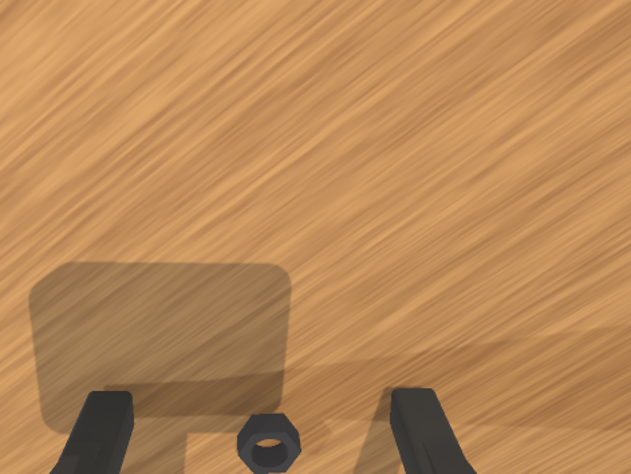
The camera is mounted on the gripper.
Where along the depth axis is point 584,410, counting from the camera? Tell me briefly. From where the picture was taken, point 584,410 is about 5.1 inches away.
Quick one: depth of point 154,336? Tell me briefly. Relative to the camera, point 154,336 sits at a depth of 4.4 inches.
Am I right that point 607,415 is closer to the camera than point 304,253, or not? no
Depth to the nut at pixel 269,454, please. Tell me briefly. The depth of the nut at pixel 269,454 is 4.9 inches.
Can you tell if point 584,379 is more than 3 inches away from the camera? yes
